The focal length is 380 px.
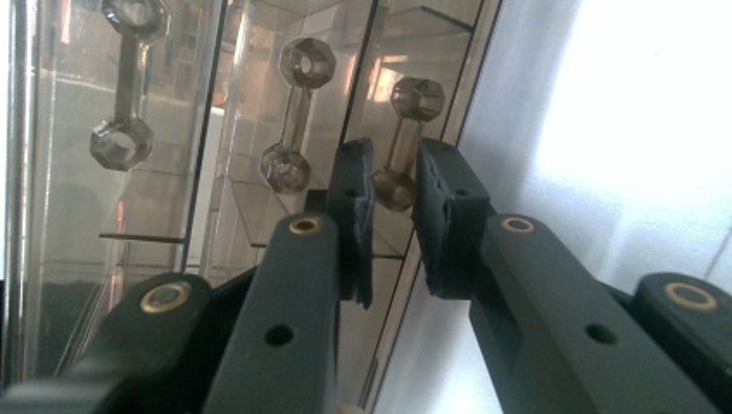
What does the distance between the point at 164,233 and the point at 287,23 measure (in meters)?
0.057

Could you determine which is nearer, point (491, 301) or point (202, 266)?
point (491, 301)

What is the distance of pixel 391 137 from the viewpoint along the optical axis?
96 millimetres

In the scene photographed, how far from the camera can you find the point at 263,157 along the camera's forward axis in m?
0.092

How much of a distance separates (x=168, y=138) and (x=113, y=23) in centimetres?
2.3

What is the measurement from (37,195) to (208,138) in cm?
3.5

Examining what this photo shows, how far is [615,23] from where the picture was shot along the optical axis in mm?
76

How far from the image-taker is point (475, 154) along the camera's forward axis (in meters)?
0.108

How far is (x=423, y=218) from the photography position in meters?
0.090

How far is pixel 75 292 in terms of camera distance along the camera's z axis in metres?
0.085

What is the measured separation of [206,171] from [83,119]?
0.025 m

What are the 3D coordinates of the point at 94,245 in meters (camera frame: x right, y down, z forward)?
(-0.061, 0.009, 0.083)

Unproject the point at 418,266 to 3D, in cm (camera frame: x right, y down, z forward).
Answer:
(1.7, 1.9, 12.1)

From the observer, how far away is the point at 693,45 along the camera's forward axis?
6.4 centimetres

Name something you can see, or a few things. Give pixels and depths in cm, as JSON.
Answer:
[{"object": "dumbbell-shaped drawer handle", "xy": [408, 130], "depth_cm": 9.7}]

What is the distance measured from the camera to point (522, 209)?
0.302 feet

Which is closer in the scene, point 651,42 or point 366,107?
point 651,42
